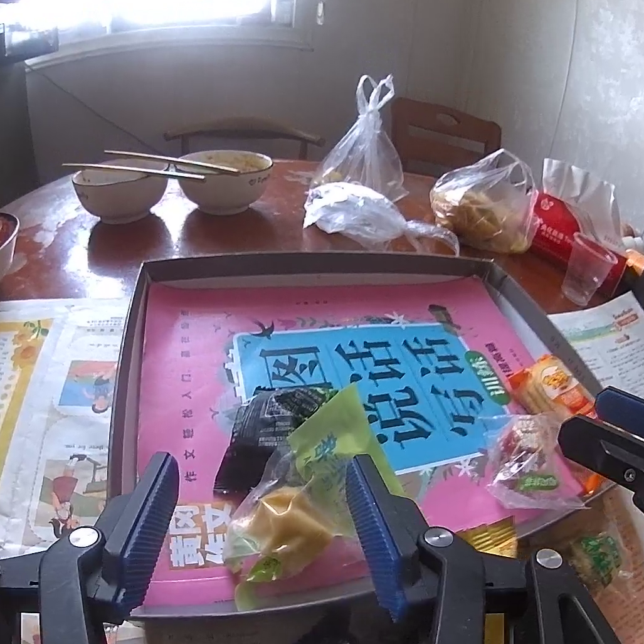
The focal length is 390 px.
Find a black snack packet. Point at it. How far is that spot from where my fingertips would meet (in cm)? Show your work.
Where the fingertips would meet: pixel (265, 463), depth ≈ 13.1 cm
Black snack packet: pixel (264, 424), depth ≈ 16.6 cm
Ahead = object depth - fingertip depth = 16.6 - 13.1 = 3.5 cm
Right of the fingertips ≈ 0.0 cm
Down from the fingertips ≈ -0.8 cm
Straight-line distance = √(ahead² + right² + down²) = √(3.5² + 0.0² + (-0.8)²) = 3.6 cm
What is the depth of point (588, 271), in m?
0.33
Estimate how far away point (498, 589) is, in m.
0.06
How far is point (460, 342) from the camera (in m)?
0.27
